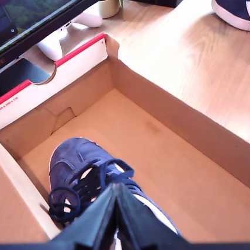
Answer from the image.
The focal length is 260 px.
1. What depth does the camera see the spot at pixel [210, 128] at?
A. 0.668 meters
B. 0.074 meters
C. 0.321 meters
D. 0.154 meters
C
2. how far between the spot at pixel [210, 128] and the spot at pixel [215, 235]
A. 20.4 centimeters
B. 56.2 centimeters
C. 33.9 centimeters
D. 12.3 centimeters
D
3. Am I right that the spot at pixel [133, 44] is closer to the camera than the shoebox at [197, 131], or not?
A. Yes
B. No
B
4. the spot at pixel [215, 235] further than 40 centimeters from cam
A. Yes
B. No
B
